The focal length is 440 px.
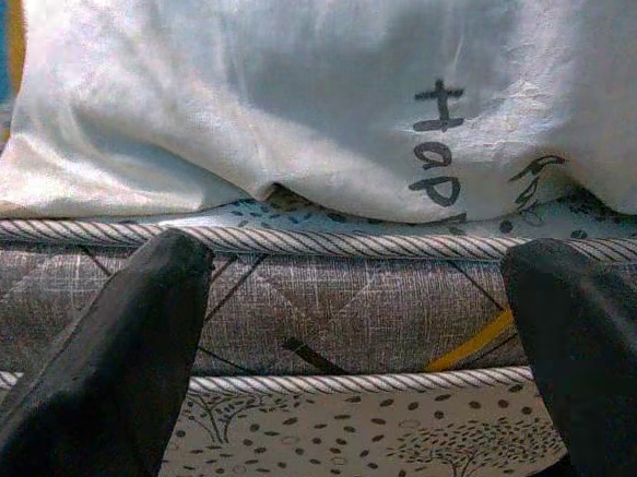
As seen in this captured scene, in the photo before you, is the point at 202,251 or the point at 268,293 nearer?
the point at 202,251

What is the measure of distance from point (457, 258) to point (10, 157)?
0.194 metres

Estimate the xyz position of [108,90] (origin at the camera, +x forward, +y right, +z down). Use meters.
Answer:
(0.171, -0.080, -0.056)

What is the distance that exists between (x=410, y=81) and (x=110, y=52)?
0.361 feet

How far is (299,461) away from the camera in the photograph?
0.906 feet

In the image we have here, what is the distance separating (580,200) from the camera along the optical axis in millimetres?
212

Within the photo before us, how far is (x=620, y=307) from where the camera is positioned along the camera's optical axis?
66 mm

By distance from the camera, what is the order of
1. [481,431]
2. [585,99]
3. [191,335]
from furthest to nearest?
[481,431] > [585,99] > [191,335]

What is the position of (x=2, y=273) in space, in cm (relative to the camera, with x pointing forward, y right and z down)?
(18.1, -12.6, 1.4)

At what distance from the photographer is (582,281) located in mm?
73

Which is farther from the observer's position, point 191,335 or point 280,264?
point 280,264

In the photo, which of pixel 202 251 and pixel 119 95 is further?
pixel 119 95

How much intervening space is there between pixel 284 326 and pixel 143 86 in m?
0.109

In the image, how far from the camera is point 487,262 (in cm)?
18.7

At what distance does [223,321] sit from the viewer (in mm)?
186

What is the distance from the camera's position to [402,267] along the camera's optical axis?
186 millimetres

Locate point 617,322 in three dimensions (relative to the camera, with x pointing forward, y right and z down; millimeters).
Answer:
(64, 43, 12)

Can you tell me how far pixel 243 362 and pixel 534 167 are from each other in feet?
0.479

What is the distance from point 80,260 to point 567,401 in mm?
174

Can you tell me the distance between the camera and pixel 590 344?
70 millimetres

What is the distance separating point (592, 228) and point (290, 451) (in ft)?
0.665

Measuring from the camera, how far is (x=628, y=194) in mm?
180

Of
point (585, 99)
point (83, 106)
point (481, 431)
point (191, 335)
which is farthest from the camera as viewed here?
point (481, 431)
